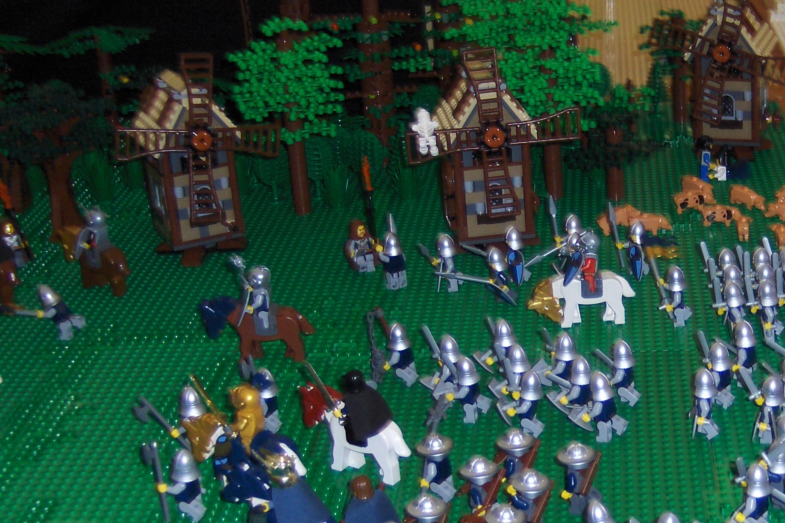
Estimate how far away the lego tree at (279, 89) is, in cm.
127.9
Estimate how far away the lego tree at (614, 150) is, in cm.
131.3
